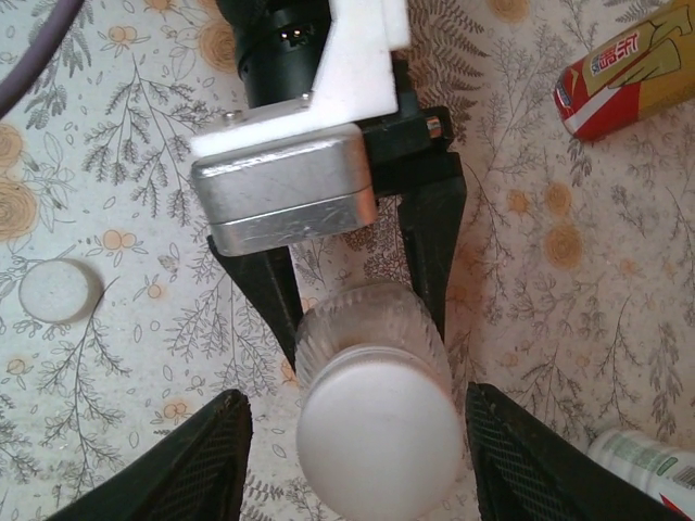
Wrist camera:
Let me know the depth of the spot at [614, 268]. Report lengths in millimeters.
363
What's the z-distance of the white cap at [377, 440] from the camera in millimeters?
99
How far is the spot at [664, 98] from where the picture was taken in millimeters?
284
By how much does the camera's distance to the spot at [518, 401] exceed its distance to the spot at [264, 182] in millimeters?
236
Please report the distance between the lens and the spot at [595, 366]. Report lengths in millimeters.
352
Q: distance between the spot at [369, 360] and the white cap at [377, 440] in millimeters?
18
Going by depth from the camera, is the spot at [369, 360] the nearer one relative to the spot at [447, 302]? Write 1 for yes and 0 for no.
1
